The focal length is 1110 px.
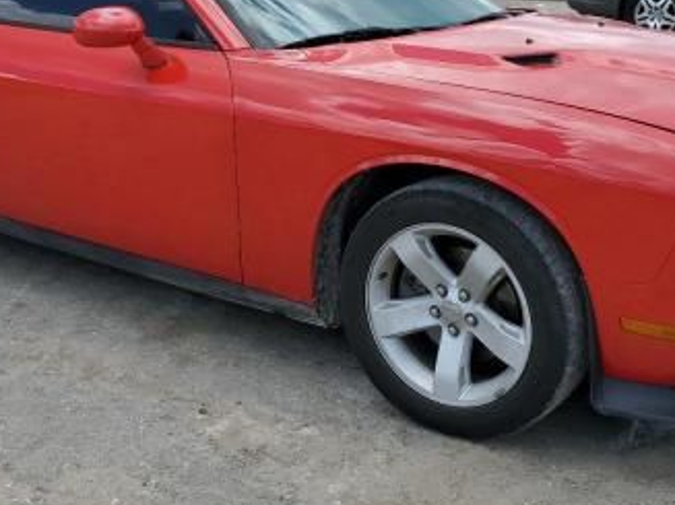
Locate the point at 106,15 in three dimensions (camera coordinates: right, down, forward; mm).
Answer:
(-716, -734, 3372)

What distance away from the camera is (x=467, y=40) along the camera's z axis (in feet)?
11.9

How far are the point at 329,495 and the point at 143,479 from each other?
507 millimetres

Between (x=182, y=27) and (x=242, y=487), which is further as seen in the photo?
(x=182, y=27)

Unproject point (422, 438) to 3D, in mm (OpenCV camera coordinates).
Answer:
(240, 526, 3217)

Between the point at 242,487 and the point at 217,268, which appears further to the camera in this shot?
the point at 217,268

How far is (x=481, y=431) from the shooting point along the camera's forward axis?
311 centimetres

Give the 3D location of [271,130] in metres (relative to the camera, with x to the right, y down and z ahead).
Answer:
(-0.20, -0.36, 3.30)

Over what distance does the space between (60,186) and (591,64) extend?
74.6 inches

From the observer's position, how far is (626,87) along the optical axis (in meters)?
3.03

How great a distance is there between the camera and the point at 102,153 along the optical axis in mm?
3742

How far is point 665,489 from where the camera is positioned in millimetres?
2986

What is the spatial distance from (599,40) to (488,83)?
0.76 metres

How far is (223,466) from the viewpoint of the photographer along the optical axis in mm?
3095

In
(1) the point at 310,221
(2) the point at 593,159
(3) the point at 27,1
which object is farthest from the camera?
(3) the point at 27,1

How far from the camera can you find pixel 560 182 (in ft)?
9.16

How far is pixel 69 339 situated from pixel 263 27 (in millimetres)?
1306

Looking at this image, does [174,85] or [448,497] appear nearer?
[448,497]

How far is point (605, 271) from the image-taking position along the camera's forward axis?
279 centimetres

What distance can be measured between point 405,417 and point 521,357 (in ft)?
1.61

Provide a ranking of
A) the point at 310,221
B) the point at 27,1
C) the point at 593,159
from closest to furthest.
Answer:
the point at 593,159
the point at 310,221
the point at 27,1

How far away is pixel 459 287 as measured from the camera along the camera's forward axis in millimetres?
3061

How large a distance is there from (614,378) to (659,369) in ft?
0.42
